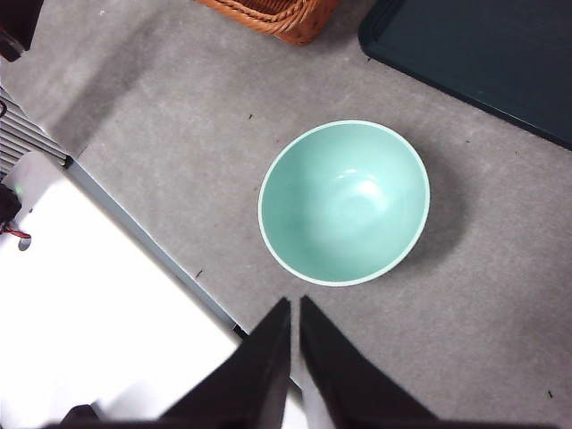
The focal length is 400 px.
the pale green bowl seen at 344,201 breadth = 0.119m.
sensor-to-pale green bowl seen at 344,201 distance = 0.330m.
sensor-to-dark flat tray seen at 483,58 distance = 0.325m.
